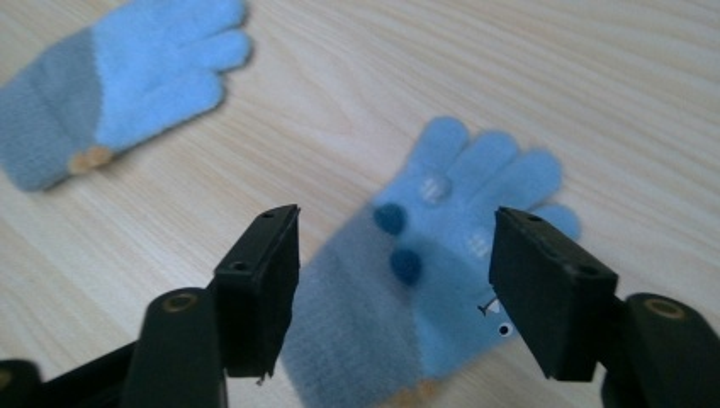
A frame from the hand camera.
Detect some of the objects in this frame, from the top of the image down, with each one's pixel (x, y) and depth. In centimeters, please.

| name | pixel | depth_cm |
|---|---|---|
| blue gray knit glove | [148, 67] | 18.1 |
| blue gray knit glove | [399, 300] | 13.8 |

